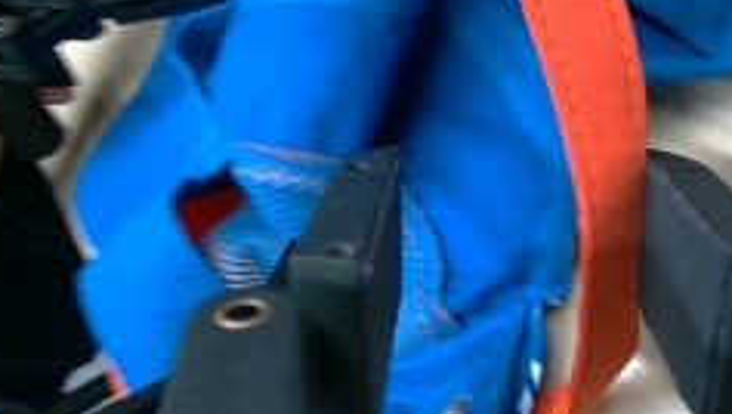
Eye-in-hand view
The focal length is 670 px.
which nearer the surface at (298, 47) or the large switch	not in the image
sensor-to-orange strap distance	92 millimeters
